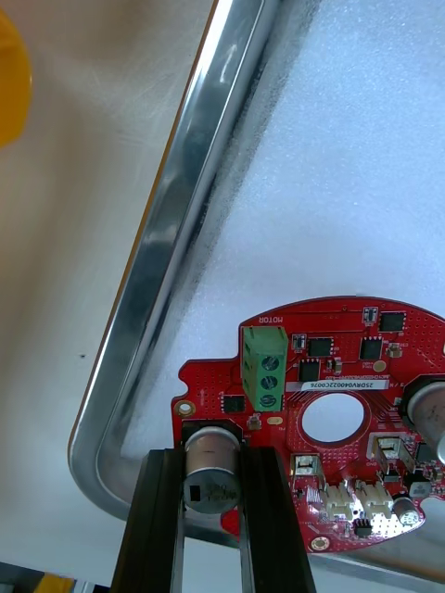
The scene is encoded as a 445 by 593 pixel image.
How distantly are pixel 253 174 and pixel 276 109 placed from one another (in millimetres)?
22

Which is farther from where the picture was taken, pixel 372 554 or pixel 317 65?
pixel 372 554

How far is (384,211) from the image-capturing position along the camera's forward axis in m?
0.137

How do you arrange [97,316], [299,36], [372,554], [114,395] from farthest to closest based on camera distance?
1. [372,554]
2. [97,316]
3. [114,395]
4. [299,36]

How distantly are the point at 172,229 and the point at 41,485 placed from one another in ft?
0.552

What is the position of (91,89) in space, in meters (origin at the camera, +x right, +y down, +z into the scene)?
(-0.043, -0.069, 0.126)

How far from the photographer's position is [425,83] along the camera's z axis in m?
0.121

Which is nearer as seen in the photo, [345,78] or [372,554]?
[345,78]

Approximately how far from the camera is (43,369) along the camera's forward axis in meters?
0.167

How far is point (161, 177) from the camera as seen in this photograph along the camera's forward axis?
0.106m

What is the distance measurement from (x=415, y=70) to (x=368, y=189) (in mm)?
40

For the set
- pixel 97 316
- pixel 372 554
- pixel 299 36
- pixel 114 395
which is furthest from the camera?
pixel 372 554

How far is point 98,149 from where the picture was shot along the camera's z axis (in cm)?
13.3

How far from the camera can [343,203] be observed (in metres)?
0.135

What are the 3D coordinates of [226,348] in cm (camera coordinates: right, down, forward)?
(0.6, 2.6, 15.6)

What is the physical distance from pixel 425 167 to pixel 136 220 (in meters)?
0.109

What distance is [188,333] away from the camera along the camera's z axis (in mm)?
153

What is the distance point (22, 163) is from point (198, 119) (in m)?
0.075

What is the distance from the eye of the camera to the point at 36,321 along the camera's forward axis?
15.8cm

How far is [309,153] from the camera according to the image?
0.128 m

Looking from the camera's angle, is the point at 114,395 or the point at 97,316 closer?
the point at 114,395

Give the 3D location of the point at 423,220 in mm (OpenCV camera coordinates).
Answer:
(80, -26, 138)

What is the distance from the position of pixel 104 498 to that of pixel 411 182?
17.9cm
